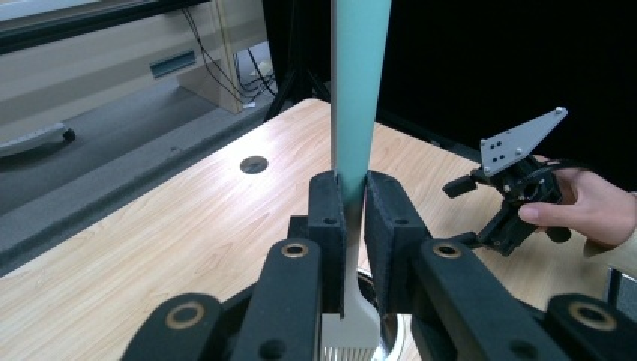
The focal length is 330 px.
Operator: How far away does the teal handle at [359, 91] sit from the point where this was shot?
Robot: 8.2 centimetres.
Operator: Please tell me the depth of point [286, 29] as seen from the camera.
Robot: Somewhere near 159.8 centimetres.
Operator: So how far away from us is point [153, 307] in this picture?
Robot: Roughly 38.4 centimetres.
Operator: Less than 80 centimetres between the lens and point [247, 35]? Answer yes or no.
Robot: No.
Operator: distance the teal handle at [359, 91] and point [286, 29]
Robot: They're about 168.7 centimetres apart.
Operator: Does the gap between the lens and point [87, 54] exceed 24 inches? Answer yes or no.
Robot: Yes.
